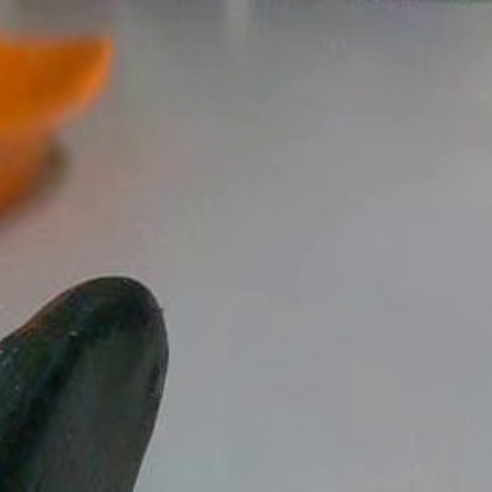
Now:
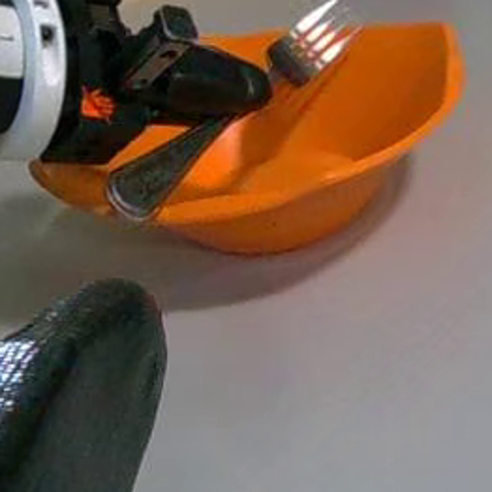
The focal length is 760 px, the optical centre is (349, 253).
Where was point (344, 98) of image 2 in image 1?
out of view
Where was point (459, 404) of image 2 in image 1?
hidden
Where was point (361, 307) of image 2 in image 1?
[7, 280]
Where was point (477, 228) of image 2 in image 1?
[123, 213]
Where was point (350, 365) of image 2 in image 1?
out of view
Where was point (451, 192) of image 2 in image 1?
[99, 188]
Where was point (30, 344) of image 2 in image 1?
on the gripper
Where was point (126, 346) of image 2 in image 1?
on the gripper
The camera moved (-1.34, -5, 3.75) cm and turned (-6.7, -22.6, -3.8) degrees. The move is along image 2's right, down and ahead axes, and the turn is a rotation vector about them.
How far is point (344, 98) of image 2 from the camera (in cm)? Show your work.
Same point in image 1: out of view, so can't triangulate
Depth by eye ≈ 37.9 cm
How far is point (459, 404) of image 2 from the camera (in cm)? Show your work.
Same point in image 1: hidden, so can't triangulate
Depth by eye ≈ 23.0 cm
